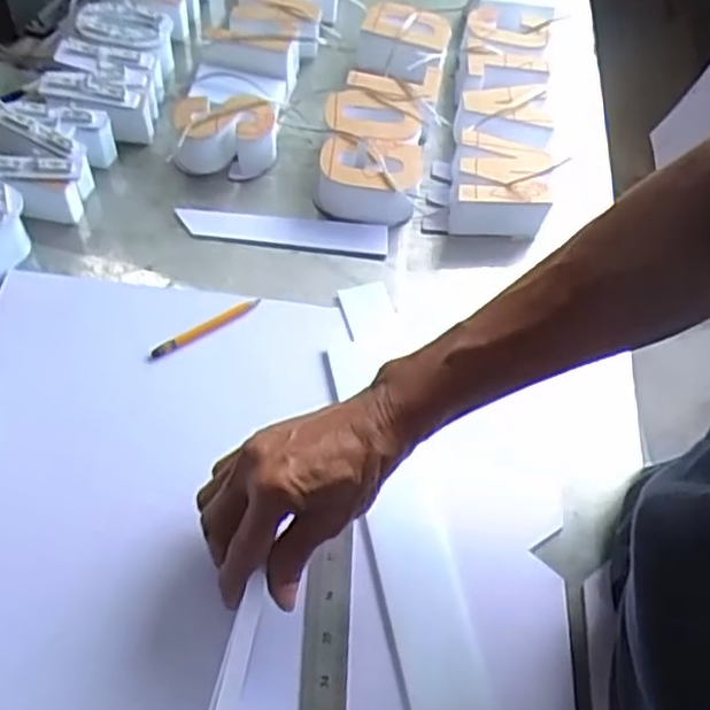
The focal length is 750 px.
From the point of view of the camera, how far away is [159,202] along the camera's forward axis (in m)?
0.636

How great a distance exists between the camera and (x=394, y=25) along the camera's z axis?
726 mm

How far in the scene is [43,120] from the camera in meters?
0.605

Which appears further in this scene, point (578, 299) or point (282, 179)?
point (282, 179)

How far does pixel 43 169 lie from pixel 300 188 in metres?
0.215

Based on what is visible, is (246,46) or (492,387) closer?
(492,387)

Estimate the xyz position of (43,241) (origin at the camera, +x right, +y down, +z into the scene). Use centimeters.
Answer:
(-25.4, -9.2, 60.9)

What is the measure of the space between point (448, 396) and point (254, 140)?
12.92 inches

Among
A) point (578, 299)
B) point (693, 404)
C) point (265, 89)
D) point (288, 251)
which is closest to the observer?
point (578, 299)

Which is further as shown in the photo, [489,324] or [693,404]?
[693,404]

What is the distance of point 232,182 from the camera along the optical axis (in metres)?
0.656

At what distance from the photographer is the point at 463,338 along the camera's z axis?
0.412m

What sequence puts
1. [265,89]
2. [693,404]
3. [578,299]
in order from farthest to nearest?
[693,404] → [265,89] → [578,299]

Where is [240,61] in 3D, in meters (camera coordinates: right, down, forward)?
(-0.103, -0.265, 0.676)

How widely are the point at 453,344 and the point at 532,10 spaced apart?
500 mm

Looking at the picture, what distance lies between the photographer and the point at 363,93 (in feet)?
2.179

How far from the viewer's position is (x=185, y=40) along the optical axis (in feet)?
2.408

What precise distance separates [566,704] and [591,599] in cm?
6.9

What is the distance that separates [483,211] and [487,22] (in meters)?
0.231

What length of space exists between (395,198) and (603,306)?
0.897 feet

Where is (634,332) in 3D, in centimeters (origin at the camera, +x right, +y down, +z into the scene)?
(14.7, -1.2, 39.4)

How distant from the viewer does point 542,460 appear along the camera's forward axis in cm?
65.5

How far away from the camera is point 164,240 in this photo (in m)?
0.629
